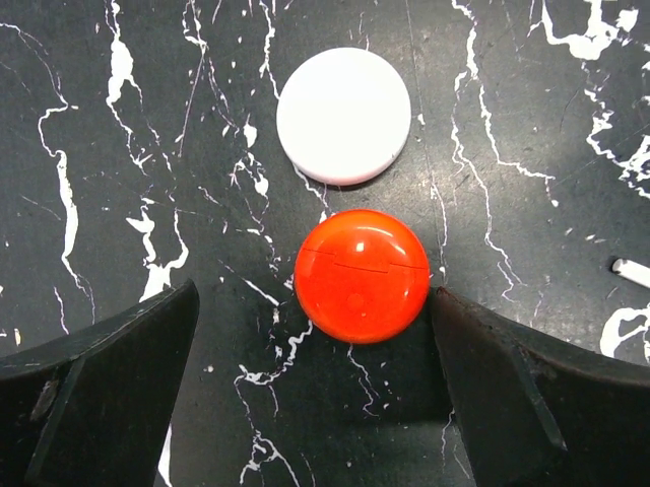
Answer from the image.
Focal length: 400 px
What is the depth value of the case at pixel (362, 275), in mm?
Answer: 139 mm
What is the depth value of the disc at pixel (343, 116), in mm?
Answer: 145 mm
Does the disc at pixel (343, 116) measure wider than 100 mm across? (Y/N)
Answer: N
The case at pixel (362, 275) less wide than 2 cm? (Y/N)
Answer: N
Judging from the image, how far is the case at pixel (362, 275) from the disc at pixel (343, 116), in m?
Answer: 0.058 m
